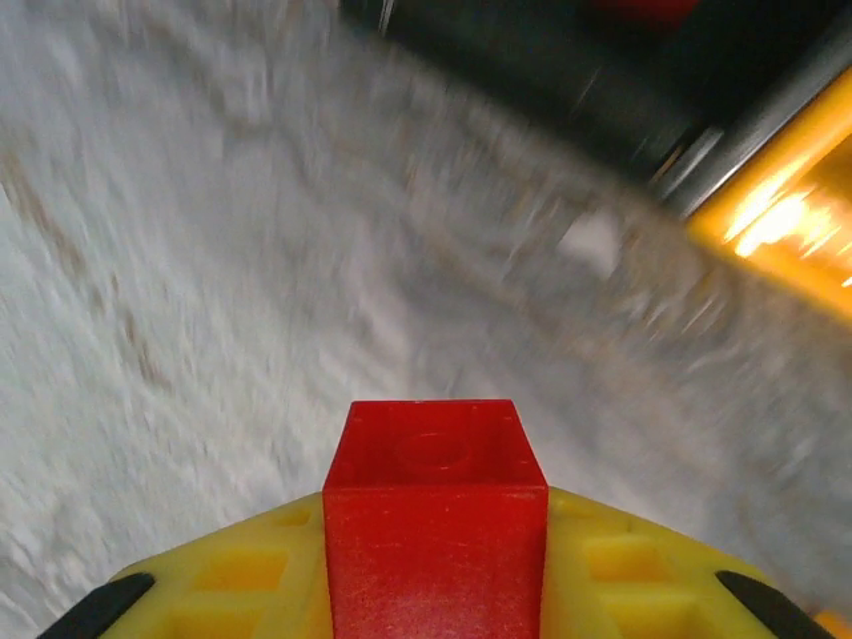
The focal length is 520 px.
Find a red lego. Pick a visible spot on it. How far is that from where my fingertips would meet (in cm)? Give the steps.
Where the fingertips would meet: at (433, 517), depth ≈ 9.3 cm
Red lego: at (435, 489), depth ≈ 7.7 cm
Forward = object depth - fingertip depth = 7.7 - 9.3 = -1.6 cm
Right of the fingertips ≈ 0.0 cm
Down from the fingertips ≈ -1.0 cm
Straight-line distance = √(forward² + right² + down²) = √((-1.6)² + 0.0² + (-1.0)²) = 1.9 cm
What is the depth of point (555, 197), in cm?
18.2
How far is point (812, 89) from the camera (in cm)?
11.5
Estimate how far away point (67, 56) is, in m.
0.186
